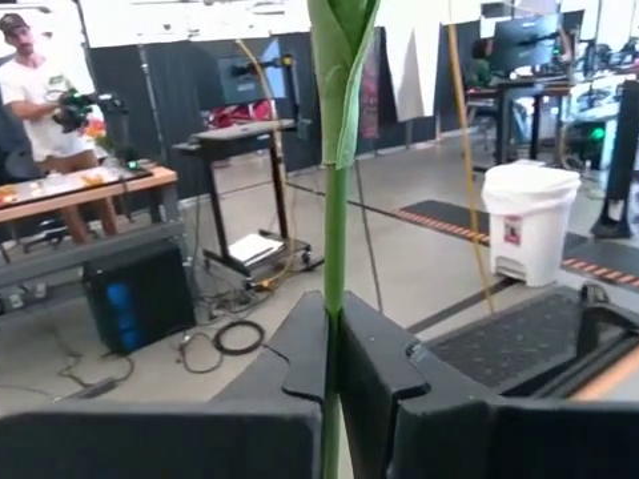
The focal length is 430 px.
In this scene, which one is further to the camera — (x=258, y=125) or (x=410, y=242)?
(x=410, y=242)

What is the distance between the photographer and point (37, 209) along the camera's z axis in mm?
2009

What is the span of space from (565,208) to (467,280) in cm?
64.7

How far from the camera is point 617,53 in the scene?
4871mm

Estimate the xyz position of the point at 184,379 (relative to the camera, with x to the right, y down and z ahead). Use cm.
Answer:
(-64.2, 66.7, 200.0)

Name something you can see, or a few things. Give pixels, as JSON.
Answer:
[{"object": "green stem", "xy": [332, 200]}, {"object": "person", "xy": [40, 99]}]

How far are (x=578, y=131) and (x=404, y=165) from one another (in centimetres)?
180.0

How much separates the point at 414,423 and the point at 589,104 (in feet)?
17.127

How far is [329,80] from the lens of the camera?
0.290 ft

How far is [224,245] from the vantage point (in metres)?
2.926

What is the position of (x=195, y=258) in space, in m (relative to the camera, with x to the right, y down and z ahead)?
(-0.865, 0.134, 2.942)

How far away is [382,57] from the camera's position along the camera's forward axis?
5427 mm

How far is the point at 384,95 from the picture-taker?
18.314ft

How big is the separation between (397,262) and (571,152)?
2606mm

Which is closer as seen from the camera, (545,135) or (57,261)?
(57,261)

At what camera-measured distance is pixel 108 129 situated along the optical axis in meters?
2.559

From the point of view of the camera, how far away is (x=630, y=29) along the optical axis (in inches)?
191.06

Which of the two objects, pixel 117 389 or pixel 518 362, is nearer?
pixel 518 362
